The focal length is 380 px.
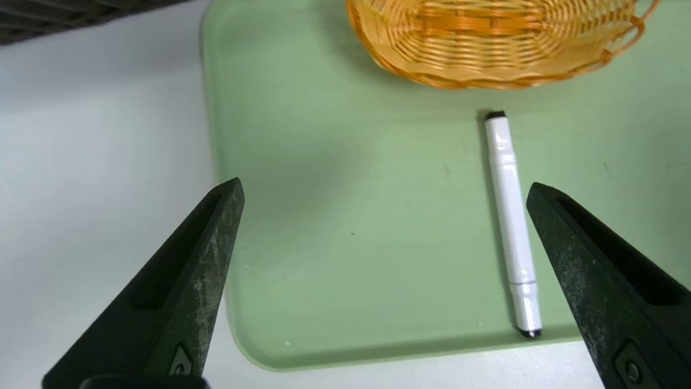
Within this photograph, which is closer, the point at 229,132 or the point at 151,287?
the point at 151,287

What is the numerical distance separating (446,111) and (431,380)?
18.8 cm

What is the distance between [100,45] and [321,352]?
0.274m

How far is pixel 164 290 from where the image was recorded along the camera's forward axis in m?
0.080

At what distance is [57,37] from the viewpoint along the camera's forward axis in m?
0.288

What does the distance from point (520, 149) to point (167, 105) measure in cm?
25.5

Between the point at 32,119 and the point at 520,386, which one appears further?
the point at 32,119

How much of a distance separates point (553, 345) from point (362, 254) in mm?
148

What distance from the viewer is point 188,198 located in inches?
10.87

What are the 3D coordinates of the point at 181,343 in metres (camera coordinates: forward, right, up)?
(0.077, -0.033, -0.030)

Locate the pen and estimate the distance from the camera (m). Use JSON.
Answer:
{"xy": [512, 225], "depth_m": 0.251}

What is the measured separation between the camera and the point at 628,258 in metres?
0.084

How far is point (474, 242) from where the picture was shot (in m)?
0.264

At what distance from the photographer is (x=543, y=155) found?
266 mm

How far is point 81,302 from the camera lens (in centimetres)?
27.5

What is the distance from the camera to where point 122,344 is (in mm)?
67

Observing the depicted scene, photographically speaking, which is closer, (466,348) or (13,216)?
(466,348)

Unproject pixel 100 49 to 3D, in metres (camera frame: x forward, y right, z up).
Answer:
(0.285, -0.180, 0.106)
